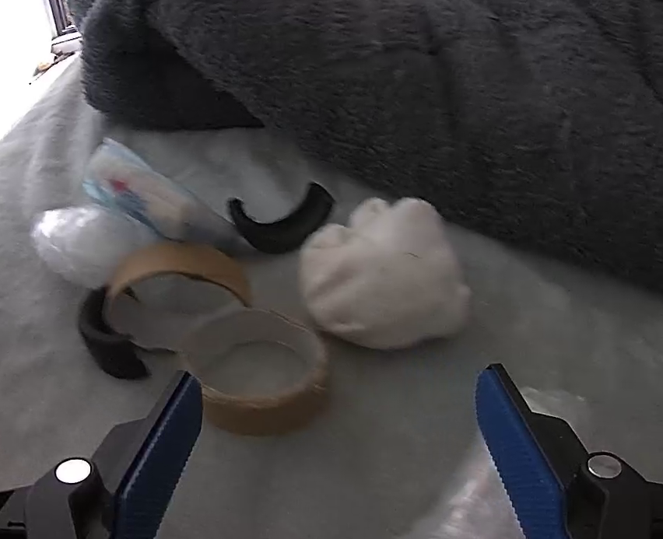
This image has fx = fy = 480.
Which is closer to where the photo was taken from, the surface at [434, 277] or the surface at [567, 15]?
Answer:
surface at [434, 277]
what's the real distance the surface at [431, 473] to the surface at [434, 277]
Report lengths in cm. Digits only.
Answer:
6.7
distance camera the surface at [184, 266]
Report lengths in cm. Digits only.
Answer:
16.6
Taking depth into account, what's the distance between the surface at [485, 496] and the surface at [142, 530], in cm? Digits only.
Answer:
10.8
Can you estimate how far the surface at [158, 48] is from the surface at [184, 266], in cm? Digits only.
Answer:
19.6
